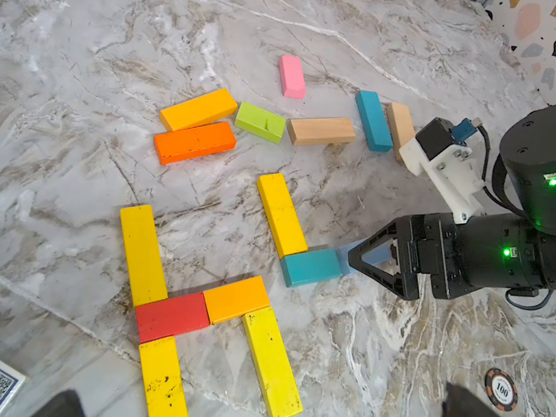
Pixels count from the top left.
- distance from fingertips to the yellow bar at (158, 353)? Report lengths in centimetres.
= 23.8
